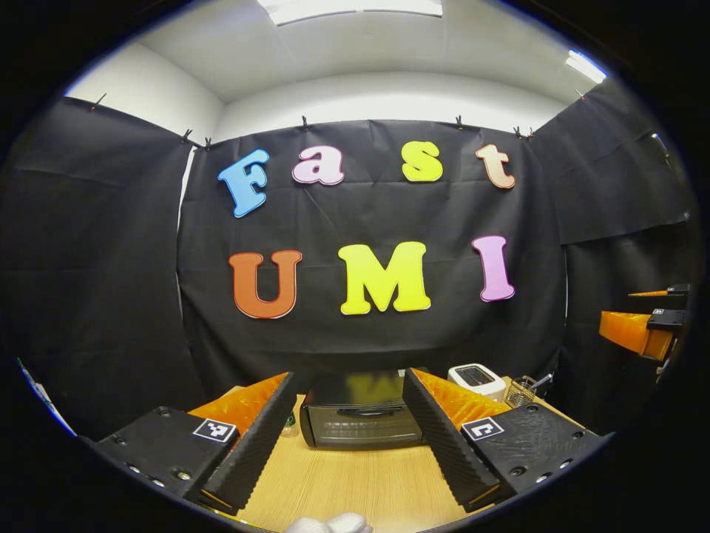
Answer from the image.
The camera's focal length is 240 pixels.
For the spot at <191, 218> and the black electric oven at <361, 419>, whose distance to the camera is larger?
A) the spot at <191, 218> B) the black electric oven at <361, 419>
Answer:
A
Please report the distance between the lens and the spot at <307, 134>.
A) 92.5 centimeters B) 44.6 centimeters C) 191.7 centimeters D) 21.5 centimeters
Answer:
A
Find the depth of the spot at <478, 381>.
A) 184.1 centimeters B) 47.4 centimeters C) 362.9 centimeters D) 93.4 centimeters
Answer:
B
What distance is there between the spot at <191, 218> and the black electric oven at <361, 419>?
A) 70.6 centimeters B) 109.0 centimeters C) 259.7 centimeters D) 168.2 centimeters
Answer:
B
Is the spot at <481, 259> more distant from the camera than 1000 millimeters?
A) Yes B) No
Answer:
B
